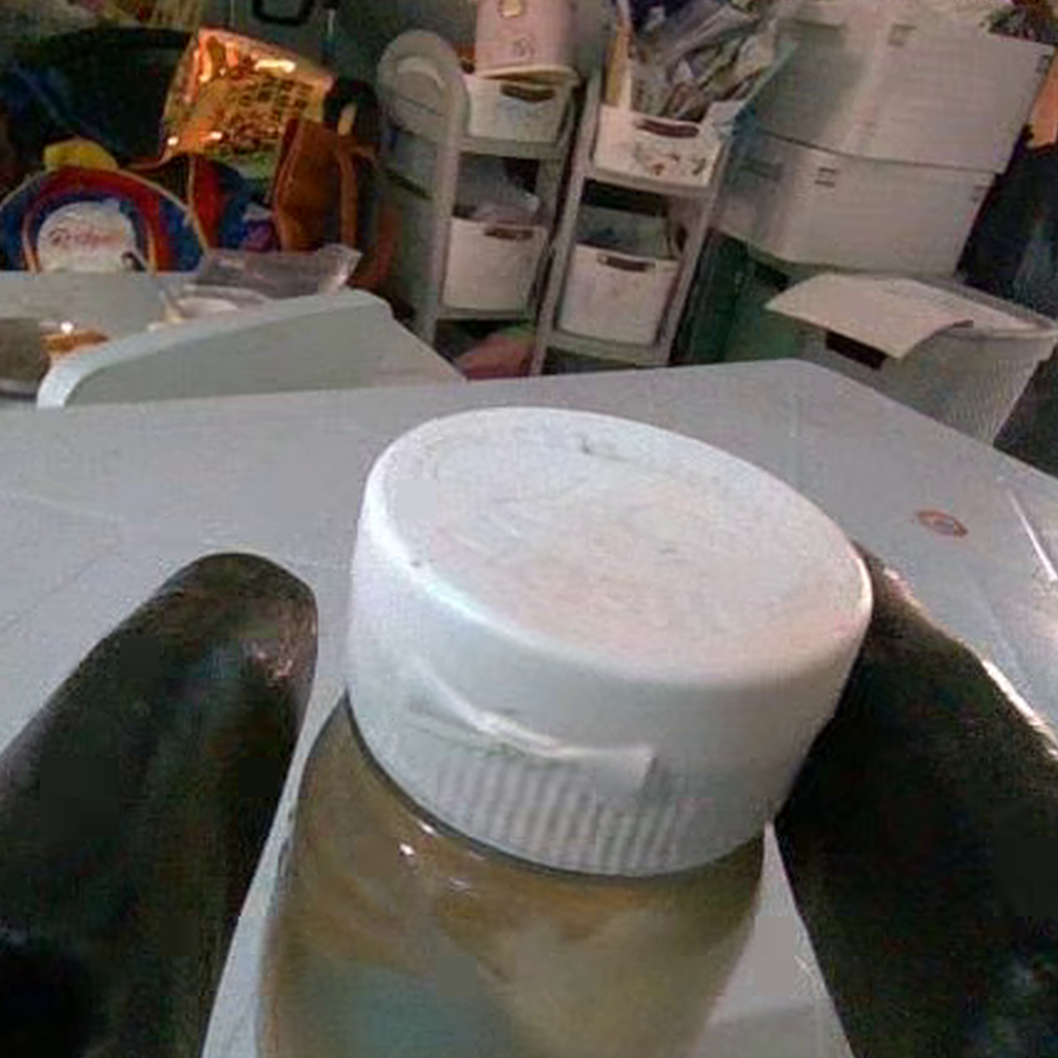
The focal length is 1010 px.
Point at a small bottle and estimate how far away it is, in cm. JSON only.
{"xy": [604, 622], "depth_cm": 6.3}
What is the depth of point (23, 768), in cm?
6.5
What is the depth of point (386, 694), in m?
0.07
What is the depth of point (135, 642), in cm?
8.0
